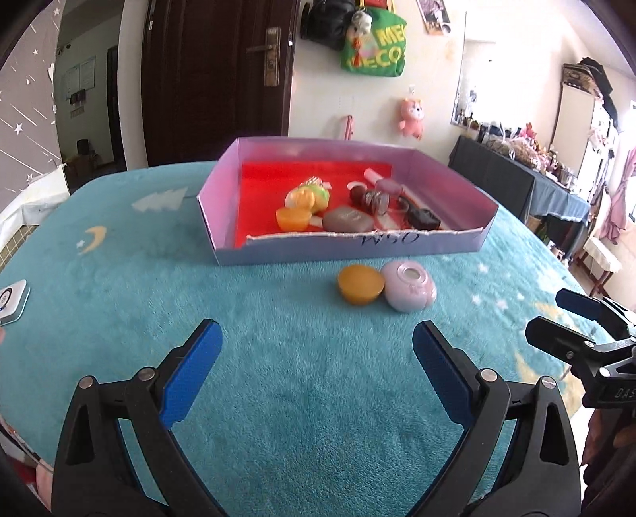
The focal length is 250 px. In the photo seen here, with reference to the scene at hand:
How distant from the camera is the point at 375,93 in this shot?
1105 millimetres

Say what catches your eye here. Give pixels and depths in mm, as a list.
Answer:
- dark nail polish bottle (423, 217): 273 mm
- orange disc (361, 284): 186 mm
- grey pebble-shaped case (347, 218): 253 mm
- pink round case (407, 290): 177 mm
- lilac box (349, 249): 215 mm
- teal blanket (278, 397): 126 mm

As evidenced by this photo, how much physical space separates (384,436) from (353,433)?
1.9 cm

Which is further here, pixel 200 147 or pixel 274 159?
pixel 200 147

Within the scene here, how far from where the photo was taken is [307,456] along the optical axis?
0.323ft

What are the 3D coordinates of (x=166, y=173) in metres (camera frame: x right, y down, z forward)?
(-0.288, -0.154, 0.389)

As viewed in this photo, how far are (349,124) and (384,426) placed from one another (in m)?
1.326

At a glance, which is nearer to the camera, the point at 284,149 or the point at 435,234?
the point at 435,234

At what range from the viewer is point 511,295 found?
206mm

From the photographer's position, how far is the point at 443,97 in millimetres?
1128

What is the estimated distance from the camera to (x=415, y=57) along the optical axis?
37.94 inches

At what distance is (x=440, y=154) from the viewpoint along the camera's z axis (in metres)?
1.374

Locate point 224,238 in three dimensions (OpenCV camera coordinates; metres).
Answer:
(-0.091, -0.016, 0.232)

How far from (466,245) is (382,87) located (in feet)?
4.094

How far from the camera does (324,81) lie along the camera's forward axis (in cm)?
104.3

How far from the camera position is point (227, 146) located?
0.984 meters

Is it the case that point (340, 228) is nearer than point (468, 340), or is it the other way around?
point (468, 340)

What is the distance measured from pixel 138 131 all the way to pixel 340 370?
1542 mm
